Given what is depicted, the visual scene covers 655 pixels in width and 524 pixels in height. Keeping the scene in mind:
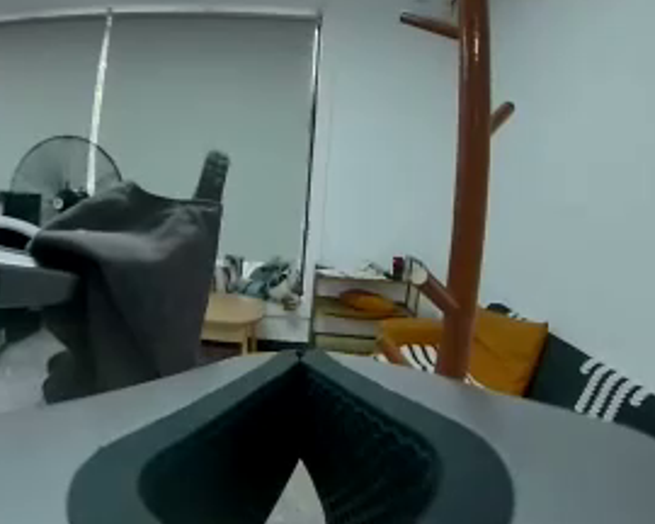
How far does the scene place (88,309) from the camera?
0.740 feet

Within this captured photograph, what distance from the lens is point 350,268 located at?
2524 millimetres

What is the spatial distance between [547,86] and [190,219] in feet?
6.268

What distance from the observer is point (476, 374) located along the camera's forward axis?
5.667 feet

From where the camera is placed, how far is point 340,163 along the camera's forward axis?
2.478 m

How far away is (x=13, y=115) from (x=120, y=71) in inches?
42.44

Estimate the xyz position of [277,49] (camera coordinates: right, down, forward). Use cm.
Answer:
(-36.8, -155.1, 238.1)

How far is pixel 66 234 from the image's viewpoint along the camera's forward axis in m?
0.208

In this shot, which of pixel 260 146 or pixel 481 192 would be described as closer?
pixel 481 192

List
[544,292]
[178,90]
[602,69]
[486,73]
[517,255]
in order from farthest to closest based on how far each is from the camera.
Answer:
[178,90]
[517,255]
[544,292]
[602,69]
[486,73]

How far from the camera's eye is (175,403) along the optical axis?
0.269 feet

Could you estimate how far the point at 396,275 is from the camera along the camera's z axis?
93.42 inches

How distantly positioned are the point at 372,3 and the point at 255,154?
56.37 inches

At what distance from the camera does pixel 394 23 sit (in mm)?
2272

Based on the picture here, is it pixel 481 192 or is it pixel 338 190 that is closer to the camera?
pixel 481 192

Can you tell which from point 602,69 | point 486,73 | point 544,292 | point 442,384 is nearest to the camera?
point 442,384

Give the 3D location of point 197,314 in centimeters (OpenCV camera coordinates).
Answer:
(-9.5, 4.1, 26.8)

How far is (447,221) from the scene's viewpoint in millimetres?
2572

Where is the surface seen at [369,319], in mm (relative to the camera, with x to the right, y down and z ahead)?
(273, 373, 2428)

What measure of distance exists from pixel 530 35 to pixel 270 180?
1.932 metres

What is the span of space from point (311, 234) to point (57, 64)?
99.08 inches

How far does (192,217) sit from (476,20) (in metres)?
0.329

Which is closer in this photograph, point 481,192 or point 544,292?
point 481,192
